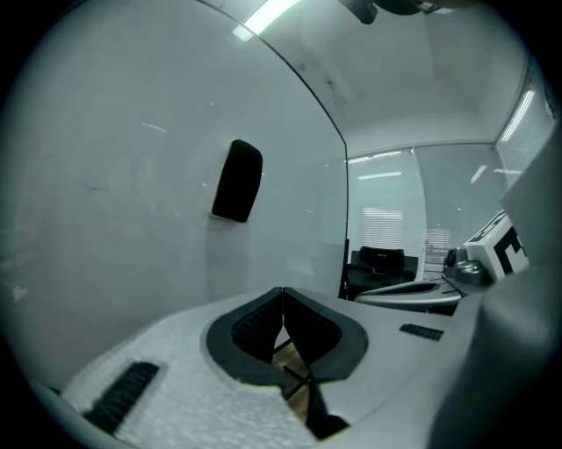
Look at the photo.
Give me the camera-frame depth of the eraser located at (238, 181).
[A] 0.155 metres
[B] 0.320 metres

A

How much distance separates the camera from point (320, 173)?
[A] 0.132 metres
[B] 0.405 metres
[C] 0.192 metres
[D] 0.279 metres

B

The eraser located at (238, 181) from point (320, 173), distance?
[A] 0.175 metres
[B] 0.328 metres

B

